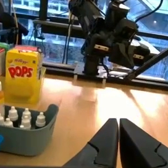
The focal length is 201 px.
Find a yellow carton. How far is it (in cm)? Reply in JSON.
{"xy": [23, 72], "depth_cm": 48.7}
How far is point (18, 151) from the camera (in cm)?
33.0
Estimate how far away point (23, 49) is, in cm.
49.4
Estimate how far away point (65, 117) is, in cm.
47.0
